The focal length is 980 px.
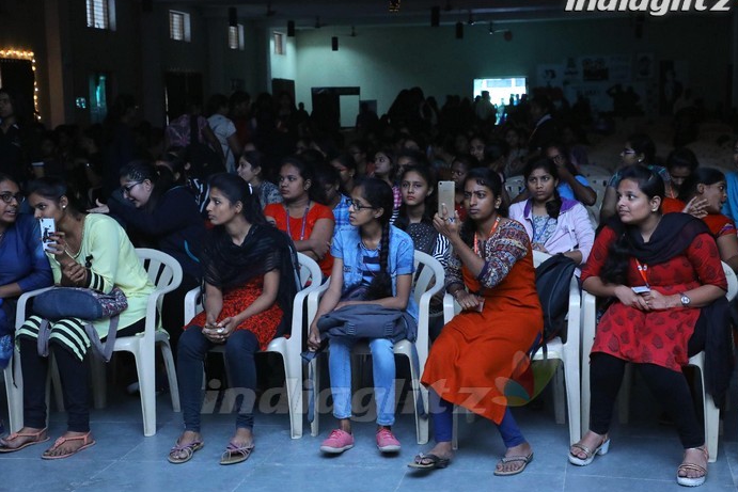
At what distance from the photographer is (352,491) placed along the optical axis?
11.0 ft

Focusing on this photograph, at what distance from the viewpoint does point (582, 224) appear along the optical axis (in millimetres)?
4513

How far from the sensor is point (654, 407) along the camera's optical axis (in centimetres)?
412

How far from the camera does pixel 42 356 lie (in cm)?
390

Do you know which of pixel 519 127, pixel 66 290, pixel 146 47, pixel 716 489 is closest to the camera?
pixel 716 489

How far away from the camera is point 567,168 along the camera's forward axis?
551 centimetres

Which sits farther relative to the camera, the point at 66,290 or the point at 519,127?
the point at 519,127

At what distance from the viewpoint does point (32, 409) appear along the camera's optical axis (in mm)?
3924

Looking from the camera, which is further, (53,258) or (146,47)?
(146,47)

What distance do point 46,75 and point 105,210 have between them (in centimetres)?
918

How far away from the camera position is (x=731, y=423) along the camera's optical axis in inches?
153

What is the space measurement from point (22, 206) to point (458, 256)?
250 cm

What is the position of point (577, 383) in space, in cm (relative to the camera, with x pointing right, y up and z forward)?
(77, -51, 360)

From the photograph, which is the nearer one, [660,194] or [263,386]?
[660,194]

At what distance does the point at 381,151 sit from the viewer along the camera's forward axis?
6.49 m

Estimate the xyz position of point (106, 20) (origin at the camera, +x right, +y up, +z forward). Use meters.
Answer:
(-3.94, 3.38, 14.69)

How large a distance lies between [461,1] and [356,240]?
1492 cm

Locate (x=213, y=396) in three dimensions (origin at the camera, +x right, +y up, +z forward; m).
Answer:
(-0.70, -0.68, 4.40)

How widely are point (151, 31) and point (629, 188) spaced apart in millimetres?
13264

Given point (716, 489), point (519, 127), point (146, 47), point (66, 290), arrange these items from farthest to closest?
point (146, 47), point (519, 127), point (66, 290), point (716, 489)

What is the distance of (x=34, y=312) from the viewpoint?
396 centimetres

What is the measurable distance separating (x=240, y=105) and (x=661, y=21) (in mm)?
15925

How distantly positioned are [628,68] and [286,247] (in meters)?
20.3
